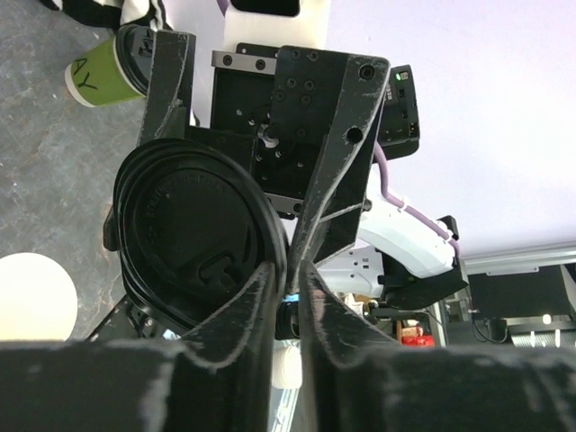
(1) If I'm looking through this camera, how far away is pixel (540,301)? In meters, please. Leave out the unit.
Solution: 0.881
(2) How far is pixel (347,319) from me, looking through this camera? In meters, please. Leave out the unit.
Solution: 0.089
(3) Given pixel (573,200) and pixel (384,223), return the one closer to the camera.
Solution: pixel (384,223)
(4) So which is further, pixel (564,57) or pixel (51,76)?
Solution: pixel (564,57)
(5) What distance is pixel (255,75) from the camera at? In meters, please. Leave out the unit.
Solution: 0.226
(6) Straight-line distance, pixel (564,57) to pixel (255,75)? In meters, please. Leave out the unit.
Solution: 0.648
